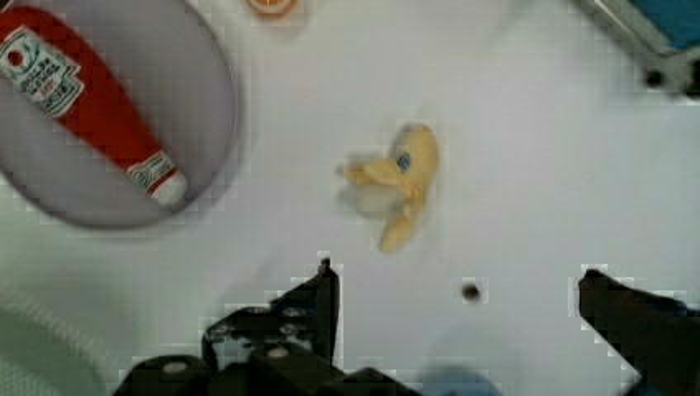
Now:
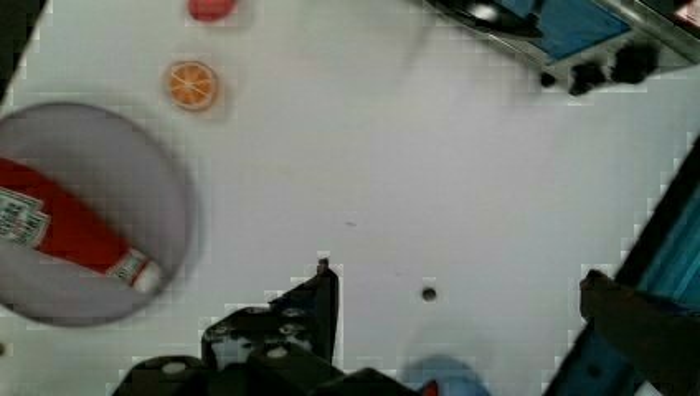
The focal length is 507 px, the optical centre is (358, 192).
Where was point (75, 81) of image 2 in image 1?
out of view
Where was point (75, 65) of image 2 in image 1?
out of view
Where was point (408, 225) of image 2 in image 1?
hidden
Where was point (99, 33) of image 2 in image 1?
out of view
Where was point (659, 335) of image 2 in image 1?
on the gripper
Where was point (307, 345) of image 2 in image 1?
on the gripper
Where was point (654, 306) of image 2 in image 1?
on the gripper
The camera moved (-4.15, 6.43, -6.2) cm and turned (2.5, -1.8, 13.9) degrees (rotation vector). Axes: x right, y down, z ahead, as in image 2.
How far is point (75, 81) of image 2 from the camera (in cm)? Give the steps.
Same point in image 1: out of view, so can't triangulate
Depth by eye ≈ 48.1 cm
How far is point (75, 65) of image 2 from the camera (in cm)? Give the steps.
Same point in image 1: out of view, so can't triangulate
Depth by eye ≈ 48.2 cm
